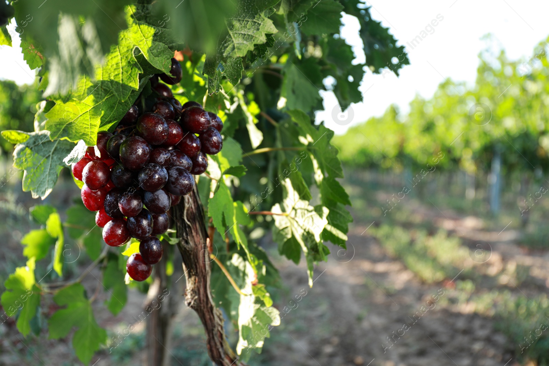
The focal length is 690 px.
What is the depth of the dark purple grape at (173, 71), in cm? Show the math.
Edge pixels: (178, 61), (163, 81)
Actual span: about 2.1 cm
Apparent span = sqrt((178 - 163)^2 + (81 - 61)^2) = 25 px
Depth = focal length * actual span / apparent span = 690 * 2.1 / 25 = 58.0 cm
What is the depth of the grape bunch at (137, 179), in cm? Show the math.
Edge pixels: (215, 114), (126, 270)
Actual span: about 14.6 cm
Apparent span = sqrt((215 - 126)^2 + (270 - 114)^2) = 180 px
Depth = focal length * actual span / apparent span = 690 * 14.6 / 180 = 56.0 cm
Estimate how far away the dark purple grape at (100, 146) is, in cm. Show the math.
Edge pixels: (102, 131), (102, 160)
Actual span: about 2.3 cm
Apparent span = 160 - 131 = 29 px
Depth = focal length * actual span / apparent span = 690 * 2.3 / 29 = 54.7 cm
